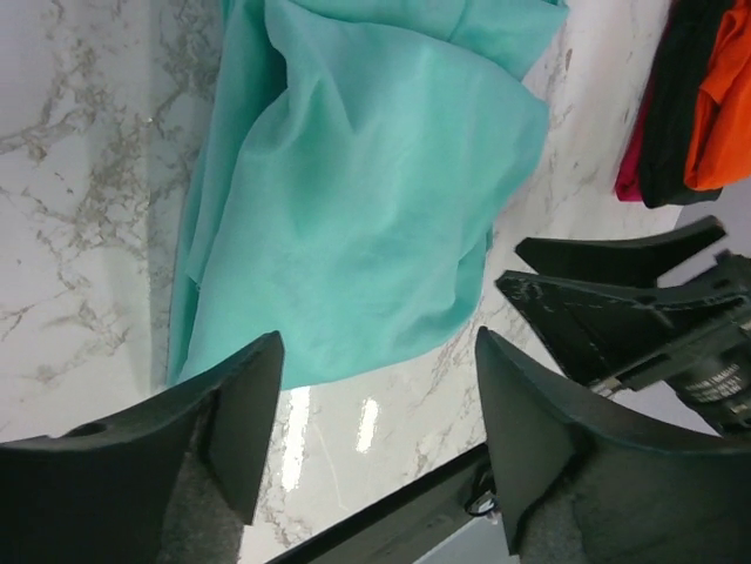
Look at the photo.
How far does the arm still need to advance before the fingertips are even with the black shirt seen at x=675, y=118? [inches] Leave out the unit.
11.5
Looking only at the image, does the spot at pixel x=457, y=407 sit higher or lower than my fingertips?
lower
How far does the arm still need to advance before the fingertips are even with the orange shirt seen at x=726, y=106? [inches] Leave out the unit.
11.4
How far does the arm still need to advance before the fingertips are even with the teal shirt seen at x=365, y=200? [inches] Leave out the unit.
2.9
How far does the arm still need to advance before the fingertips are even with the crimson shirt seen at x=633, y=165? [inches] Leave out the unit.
11.4
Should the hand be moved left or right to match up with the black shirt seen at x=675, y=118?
right
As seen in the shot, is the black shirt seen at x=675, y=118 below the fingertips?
no
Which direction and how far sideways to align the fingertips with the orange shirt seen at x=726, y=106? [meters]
right 0.302
